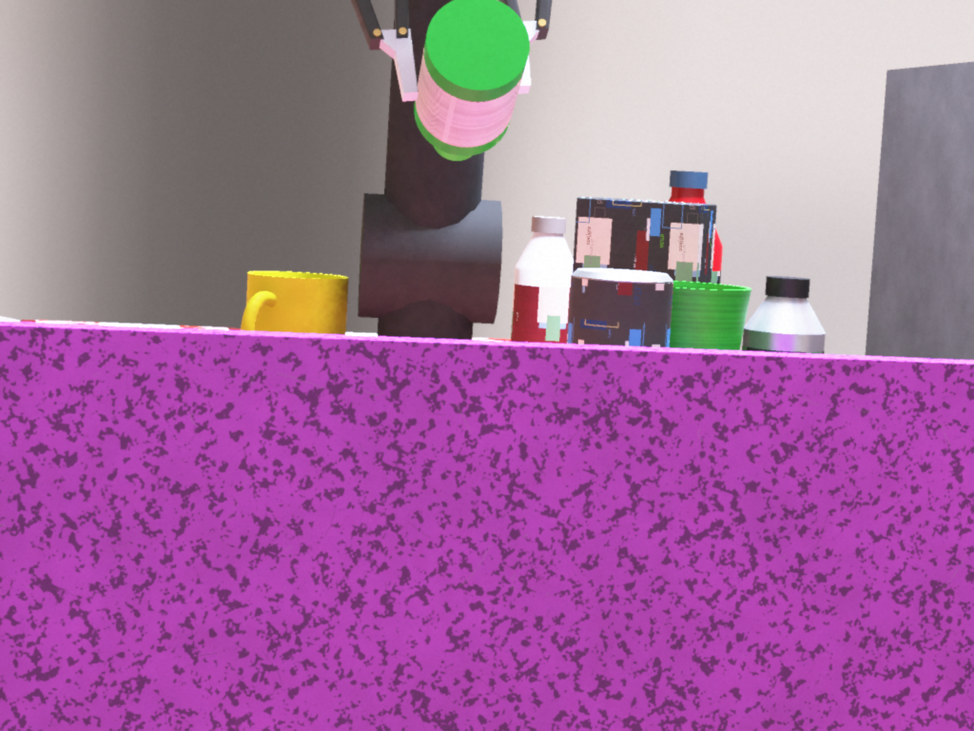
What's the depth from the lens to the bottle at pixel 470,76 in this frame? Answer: Approx. 1.09 m
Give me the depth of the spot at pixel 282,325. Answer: Approx. 1.49 m
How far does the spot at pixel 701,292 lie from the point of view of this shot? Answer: Approx. 1.29 m
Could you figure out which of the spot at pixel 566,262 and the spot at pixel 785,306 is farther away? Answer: The spot at pixel 566,262
